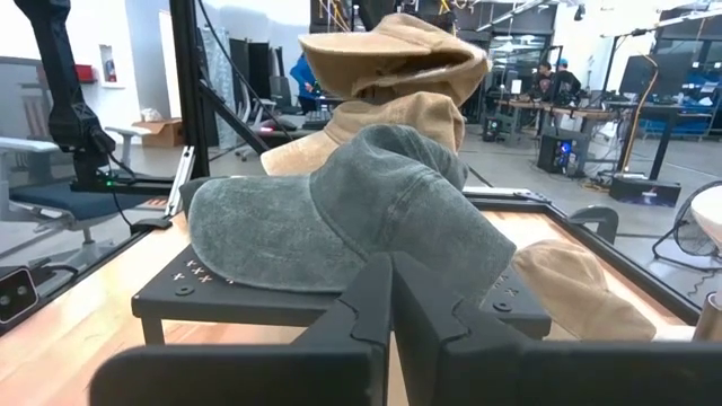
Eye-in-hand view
Going 7cm along the direction the fingers point: short of the grey hat @ (289,231) still? Yes.
Which is closest to the pincers, the tan hat @ (424,111) or the tan cap @ (395,61)? The tan hat.
Is the grey hat @ (289,231) positioned to the left or right of the gripper in this frame? Left.
